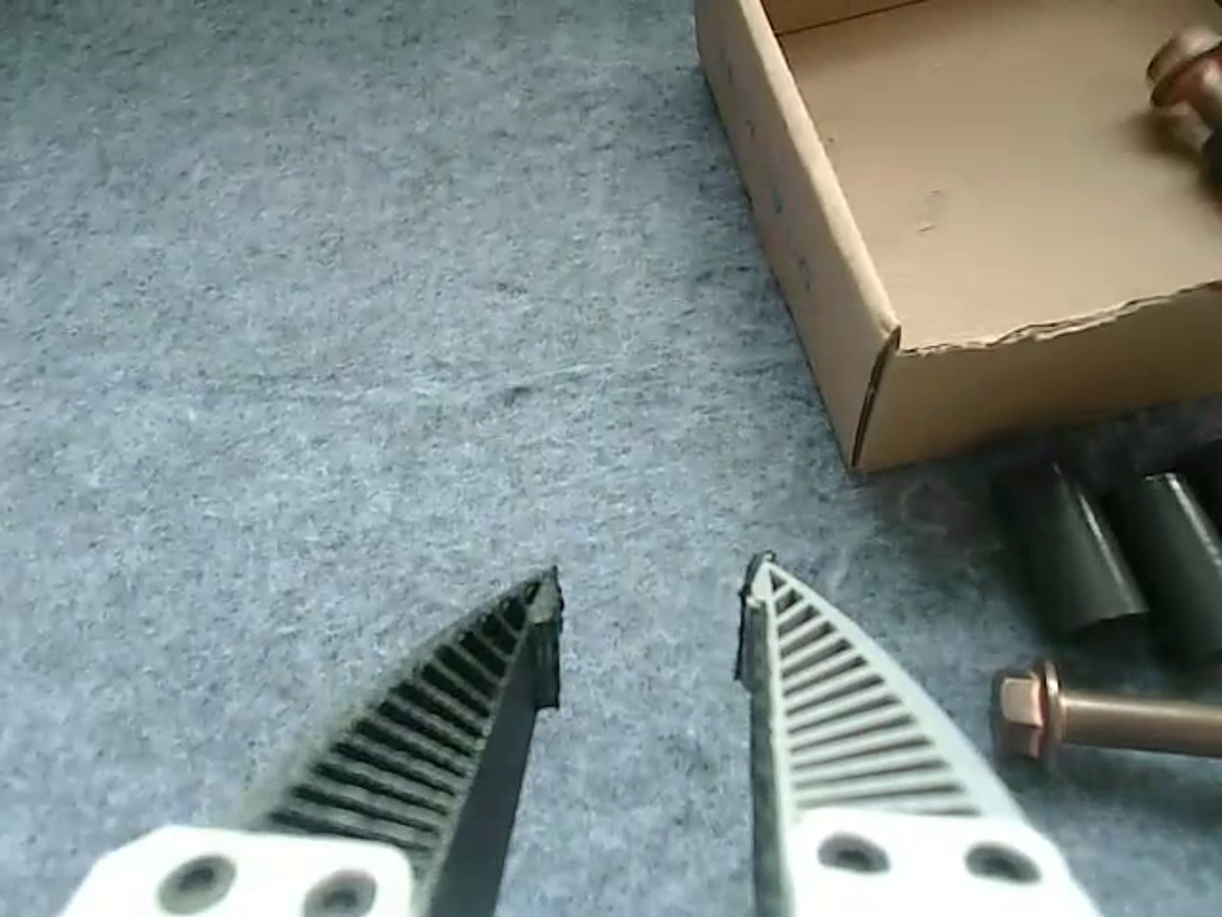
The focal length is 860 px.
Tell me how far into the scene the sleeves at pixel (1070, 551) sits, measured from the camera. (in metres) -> Close to 0.166 metres.
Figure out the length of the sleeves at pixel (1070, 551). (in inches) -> Approximately 1.3 inches.
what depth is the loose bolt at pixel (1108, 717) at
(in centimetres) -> I'd say 15.2 centimetres.
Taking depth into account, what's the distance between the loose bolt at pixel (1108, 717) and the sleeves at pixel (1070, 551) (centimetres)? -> approx 3.1 centimetres
